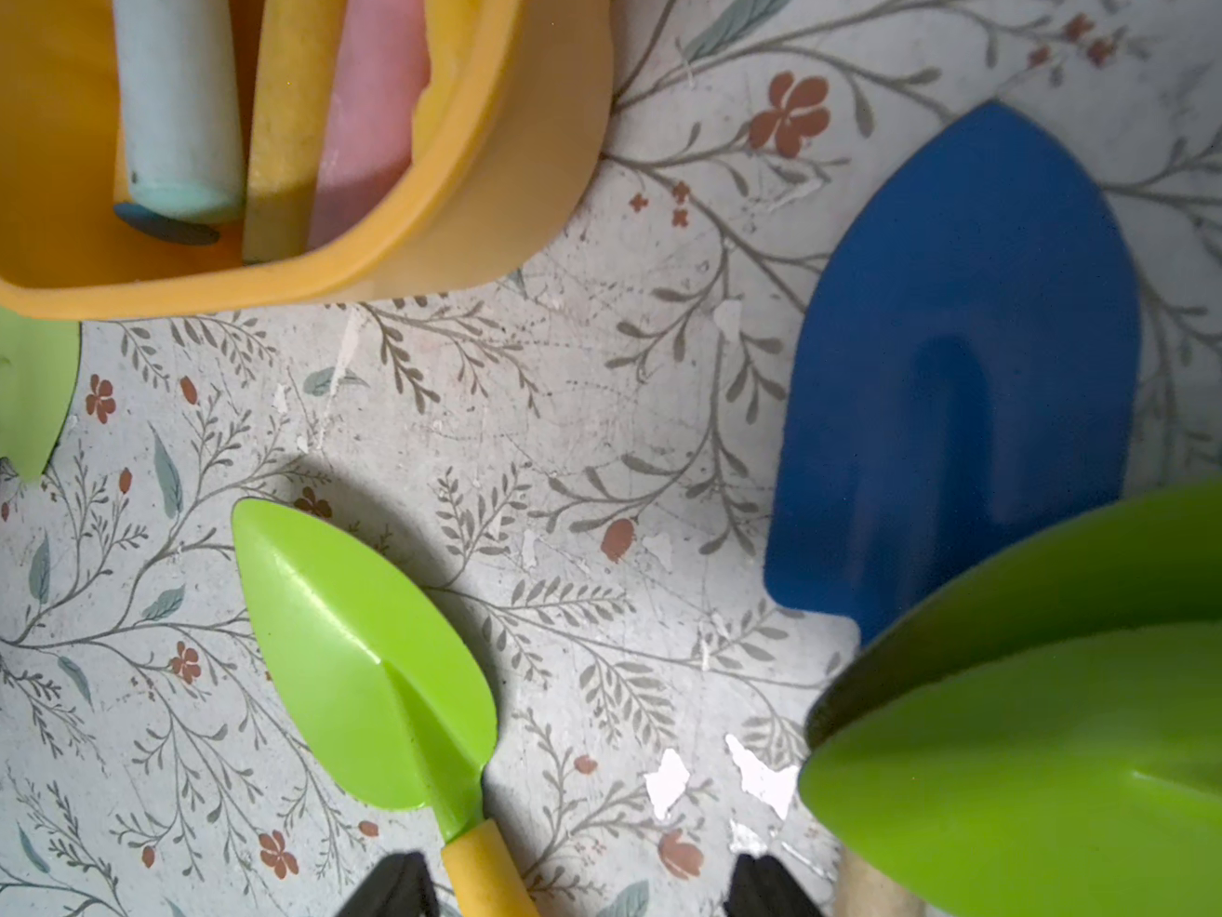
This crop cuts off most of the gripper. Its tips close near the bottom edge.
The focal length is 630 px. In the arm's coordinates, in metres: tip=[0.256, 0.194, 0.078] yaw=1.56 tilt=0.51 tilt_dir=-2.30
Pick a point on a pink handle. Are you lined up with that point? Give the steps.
Pink handle: at (365, 112)
Spot straight below the gripper: (697, 705)
Error right in the image: about -0.071 m
Error up in the image: about 0.131 m
Image right, in the arm's axes = (cos(yaw), sin(yaw)) = (cos(1.56), sin(1.56)) = (0.011, 1.000)
Image up, in the arm's axes = (-sin(yaw), cos(yaw)) = (-1.000, 0.011)
Move = error right * image right + error up * image up = -0.071 * (0.011, 1.000) + 0.131 * (-1.000, 0.011) = (-0.132, -0.070) m
Target = tip + move = (0.256, 0.194) + (-0.132, -0.070) = (0.124, 0.124) m
Distance to move = sqrt((-0.132)^2 + (-0.070)^2) = 0.149 m
Lined up (within 0.02 m)? 0.149 >= 0.02, so no
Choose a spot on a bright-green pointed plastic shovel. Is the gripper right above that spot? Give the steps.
Bright-green pointed plastic shovel: at (378, 660)
Spot straight below the gripper: (697, 705)
Error right in the image: about -0.098 m
Error up in the image: about 0.000 m
Image right, in the arm's axes = (cos(yaw), sin(yaw)) = (cos(1.56), sin(1.56)) = (0.011, 1.000)
Image up, in the arm's axes = (-sin(yaw), cos(yaw)) = (-1.000, 0.011)
Move = error right * image right + error up * image up = -0.098 * (0.011, 1.000) + 0.000 * (-1.000, 0.011) = (-0.001, -0.098) m
Target = tip + move = (0.256, 0.194) + (-0.001, -0.098) = (0.255, 0.096) m
Distance to move = sqrt((-0.001)^2 + (-0.098)^2) = 0.098 m
Lined up (within 0.02 m)? 0.098 >= 0.02, so no
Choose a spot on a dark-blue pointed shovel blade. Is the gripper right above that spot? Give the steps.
Dark-blue pointed shovel blade: at (957, 371)
Spot straight below the gripper: (697, 705)
Error right in the image: about 0.052 m
Error up in the image: about 0.076 m
Image right, in the arm's axes = (cos(yaw), sin(yaw)) = (cos(1.56), sin(1.56)) = (0.011, 1.000)
Image up, in the arm's axes = (-sin(yaw), cos(yaw)) = (-1.000, 0.011)
Move = error right * image right + error up * image up = 0.052 * (0.011, 1.000) + 0.076 * (-1.000, 0.011) = (-0.075, 0.053) m
Target = tip + move = (0.256, 0.194) + (-0.075, 0.053) = (0.181, 0.247) m
Distance to move = sqrt((-0.075)^2 + 0.053^2) = 0.092 m
Lined up (within 0.02 m)? 0.092 >= 0.02, so no
